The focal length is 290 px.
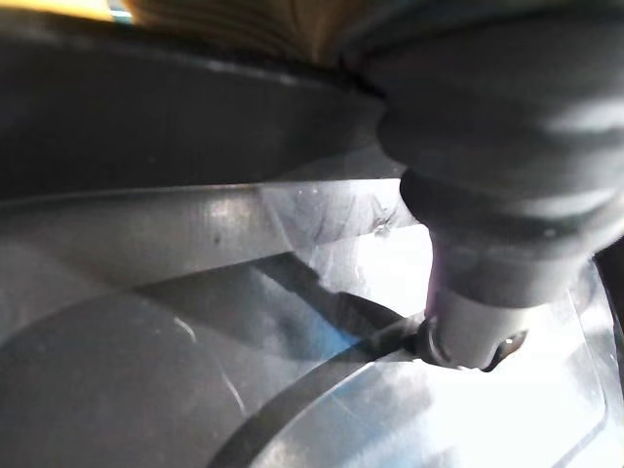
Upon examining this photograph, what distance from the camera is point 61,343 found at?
8.7 centimetres

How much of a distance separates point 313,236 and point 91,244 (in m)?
0.073

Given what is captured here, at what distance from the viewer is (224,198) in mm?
112

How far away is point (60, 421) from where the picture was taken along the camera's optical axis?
0.269 ft

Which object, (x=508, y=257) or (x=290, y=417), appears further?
(x=290, y=417)

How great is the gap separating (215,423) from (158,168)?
0.085m

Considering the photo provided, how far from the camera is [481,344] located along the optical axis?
3.75 inches

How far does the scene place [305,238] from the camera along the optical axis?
113 mm

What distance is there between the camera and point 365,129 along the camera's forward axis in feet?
0.259

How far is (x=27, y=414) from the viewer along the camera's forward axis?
0.257 ft

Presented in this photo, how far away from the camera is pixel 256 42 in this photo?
0.078 meters

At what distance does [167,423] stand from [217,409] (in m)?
0.016

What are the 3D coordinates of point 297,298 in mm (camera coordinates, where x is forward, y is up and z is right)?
(111, -21, -9)

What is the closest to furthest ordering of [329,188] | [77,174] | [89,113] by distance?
[89,113], [77,174], [329,188]

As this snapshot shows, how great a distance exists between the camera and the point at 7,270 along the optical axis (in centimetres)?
8.3

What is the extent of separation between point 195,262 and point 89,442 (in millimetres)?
59

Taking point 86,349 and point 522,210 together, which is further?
point 86,349

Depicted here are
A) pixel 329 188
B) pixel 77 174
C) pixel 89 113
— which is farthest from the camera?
pixel 329 188

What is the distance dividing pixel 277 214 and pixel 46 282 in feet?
0.242

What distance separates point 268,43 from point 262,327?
0.091 m

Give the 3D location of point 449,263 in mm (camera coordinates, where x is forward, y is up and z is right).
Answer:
(80, -6, 35)

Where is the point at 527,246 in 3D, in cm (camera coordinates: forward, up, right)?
(6.4, -0.1, 4.4)
